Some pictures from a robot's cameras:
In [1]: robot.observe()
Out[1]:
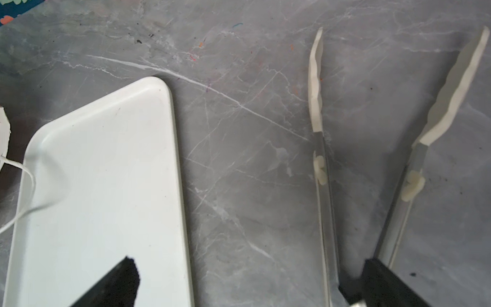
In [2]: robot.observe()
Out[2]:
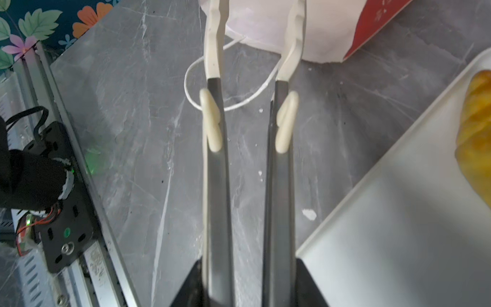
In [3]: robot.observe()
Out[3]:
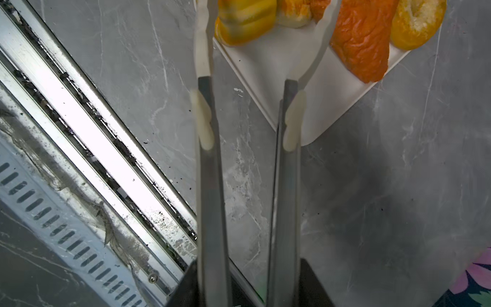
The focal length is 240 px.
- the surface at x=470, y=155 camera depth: 407 mm
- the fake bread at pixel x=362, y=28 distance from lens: 239 mm
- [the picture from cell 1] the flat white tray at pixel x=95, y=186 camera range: 280 mm
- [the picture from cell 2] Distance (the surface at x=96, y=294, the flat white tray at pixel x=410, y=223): 334 mm
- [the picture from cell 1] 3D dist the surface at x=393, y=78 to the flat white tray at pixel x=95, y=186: 320 mm
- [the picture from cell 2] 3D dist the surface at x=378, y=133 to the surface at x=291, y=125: 186 mm
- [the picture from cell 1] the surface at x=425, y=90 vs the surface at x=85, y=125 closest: the surface at x=425, y=90
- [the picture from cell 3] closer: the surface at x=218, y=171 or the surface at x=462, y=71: the surface at x=218, y=171
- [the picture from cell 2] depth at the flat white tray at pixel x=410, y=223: 208 mm
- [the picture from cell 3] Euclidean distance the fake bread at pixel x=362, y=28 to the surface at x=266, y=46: 103 mm
